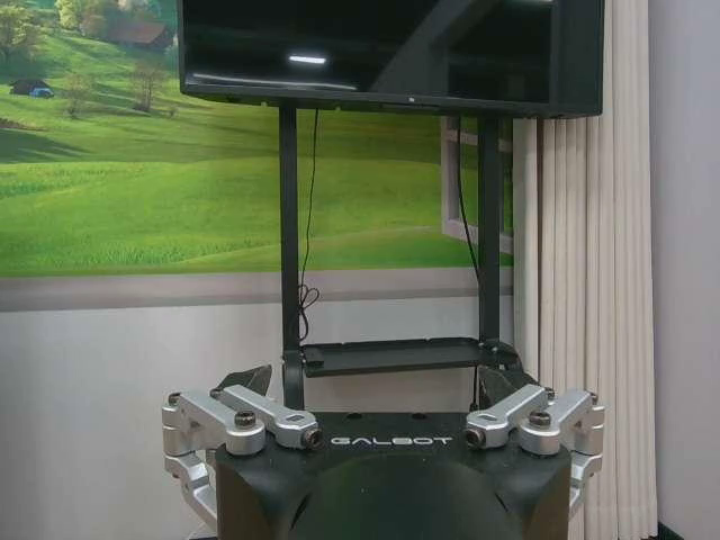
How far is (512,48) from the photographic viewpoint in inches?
39.47

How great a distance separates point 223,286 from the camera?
1156 mm

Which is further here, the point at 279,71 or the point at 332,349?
the point at 332,349

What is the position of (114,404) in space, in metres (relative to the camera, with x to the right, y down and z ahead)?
(-0.620, 0.339, 1.130)

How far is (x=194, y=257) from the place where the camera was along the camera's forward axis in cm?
114.2

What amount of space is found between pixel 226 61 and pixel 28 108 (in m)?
0.570

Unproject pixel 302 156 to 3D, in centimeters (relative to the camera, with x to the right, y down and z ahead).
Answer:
(-13.9, -31.0, 116.8)

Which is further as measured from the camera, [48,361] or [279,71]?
[48,361]

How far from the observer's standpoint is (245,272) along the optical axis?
45.80 inches

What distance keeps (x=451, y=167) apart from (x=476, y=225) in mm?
179

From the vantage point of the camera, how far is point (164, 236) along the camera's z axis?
1128 millimetres

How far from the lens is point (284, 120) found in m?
1.022

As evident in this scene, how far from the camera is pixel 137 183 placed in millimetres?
1113

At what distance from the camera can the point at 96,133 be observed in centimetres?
109.3

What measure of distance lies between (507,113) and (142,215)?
0.937 m

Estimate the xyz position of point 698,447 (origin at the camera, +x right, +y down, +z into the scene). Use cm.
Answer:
(86.8, 43.9, 110.2)

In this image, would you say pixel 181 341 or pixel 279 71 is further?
pixel 181 341

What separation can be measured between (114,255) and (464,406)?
103.4cm

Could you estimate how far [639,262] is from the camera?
1173mm

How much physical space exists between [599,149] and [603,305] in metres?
0.414

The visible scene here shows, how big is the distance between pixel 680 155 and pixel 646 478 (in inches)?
34.23
